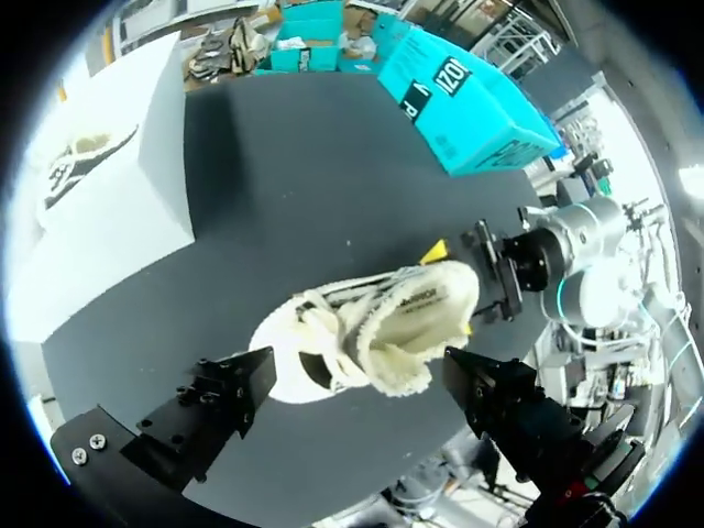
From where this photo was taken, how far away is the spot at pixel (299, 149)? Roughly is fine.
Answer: 0.28 m or so.
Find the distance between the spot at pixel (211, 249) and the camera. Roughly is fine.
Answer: Estimated at 0.21 m.
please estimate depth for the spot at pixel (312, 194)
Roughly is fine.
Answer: The camera is 0.27 m from the spot at pixel (312, 194).
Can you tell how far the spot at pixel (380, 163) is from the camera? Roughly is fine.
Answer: I'd estimate 0.32 m.
